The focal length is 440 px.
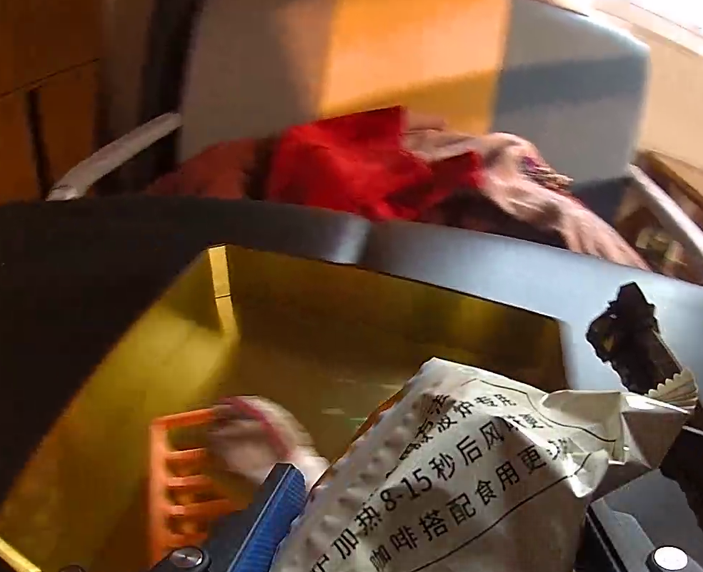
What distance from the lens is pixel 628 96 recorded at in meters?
0.829

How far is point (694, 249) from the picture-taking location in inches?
23.99

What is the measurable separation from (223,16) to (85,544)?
43.58 inches

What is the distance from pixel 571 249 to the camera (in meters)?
0.565

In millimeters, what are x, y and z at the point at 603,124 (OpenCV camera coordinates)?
(566, -406, 861)

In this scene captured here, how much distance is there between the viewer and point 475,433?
8.3cm

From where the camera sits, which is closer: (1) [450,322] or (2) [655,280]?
(1) [450,322]

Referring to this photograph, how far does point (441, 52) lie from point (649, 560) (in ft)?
3.318

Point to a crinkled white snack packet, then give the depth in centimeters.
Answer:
[458,495], 7.8 centimeters

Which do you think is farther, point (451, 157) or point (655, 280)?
point (451, 157)

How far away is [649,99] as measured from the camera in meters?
1.044

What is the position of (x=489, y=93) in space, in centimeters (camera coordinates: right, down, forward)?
(28.7, -44.3, 88.6)

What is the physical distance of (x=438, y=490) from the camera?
0.079 metres

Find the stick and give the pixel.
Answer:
(636, 338)

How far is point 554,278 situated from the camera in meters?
0.440

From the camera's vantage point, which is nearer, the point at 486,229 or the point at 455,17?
the point at 486,229

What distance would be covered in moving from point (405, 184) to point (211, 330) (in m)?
0.436

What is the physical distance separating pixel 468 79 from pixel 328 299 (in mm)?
771

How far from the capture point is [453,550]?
0.242 feet

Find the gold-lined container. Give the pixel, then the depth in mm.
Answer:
[365,317], 338 mm
